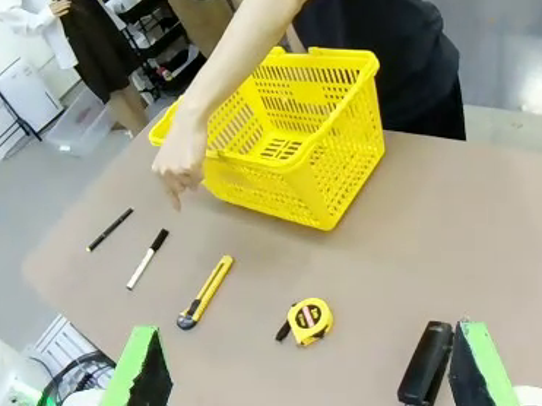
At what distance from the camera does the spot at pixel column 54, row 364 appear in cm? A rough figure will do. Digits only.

110

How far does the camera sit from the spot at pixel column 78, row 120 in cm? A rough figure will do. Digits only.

364

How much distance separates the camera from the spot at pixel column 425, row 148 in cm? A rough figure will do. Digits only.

86

